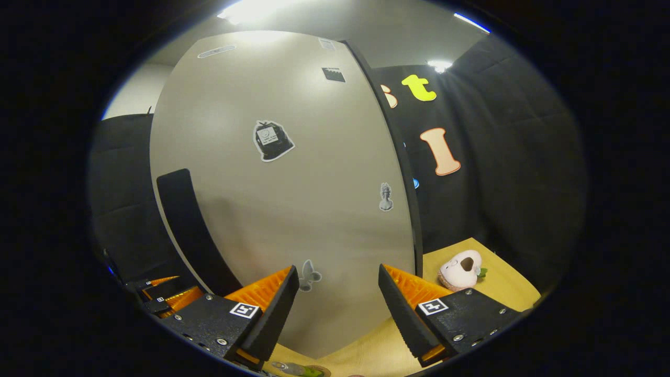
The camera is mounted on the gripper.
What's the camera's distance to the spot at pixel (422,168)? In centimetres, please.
~77.5 centimeters.
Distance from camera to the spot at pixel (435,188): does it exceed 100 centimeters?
No.
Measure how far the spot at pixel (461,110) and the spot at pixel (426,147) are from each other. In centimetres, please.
~43.9 centimeters.
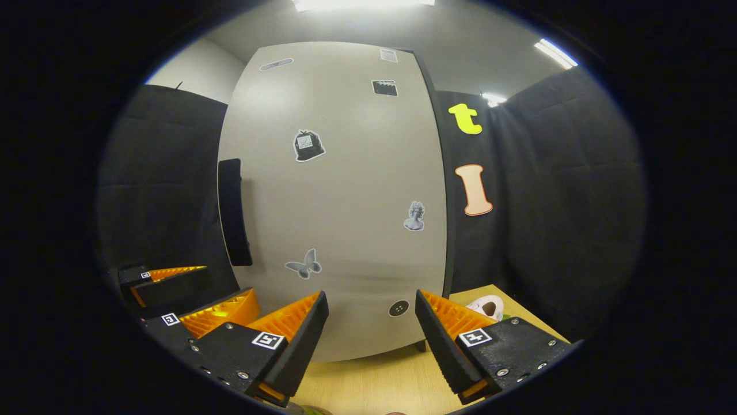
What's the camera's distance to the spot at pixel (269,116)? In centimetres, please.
~20.5 centimeters.
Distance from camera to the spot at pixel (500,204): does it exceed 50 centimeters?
Yes.
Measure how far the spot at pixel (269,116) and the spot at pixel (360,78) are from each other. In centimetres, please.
~17.5 centimeters.
